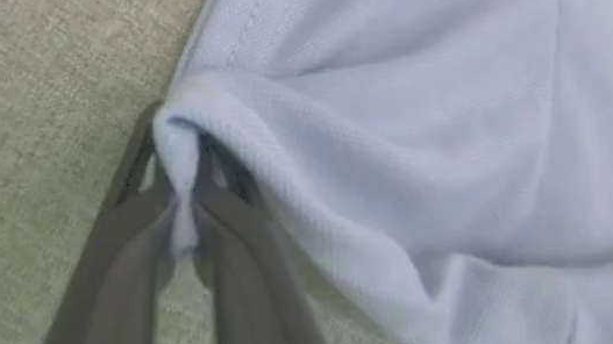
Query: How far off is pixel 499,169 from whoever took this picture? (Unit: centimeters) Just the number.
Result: 16.1
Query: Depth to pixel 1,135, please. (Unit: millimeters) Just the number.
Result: 110
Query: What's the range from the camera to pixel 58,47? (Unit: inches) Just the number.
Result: 4.4
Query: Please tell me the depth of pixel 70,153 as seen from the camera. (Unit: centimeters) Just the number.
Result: 11.7
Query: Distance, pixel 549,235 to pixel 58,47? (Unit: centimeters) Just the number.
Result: 14.0
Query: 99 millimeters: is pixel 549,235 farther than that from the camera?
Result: yes
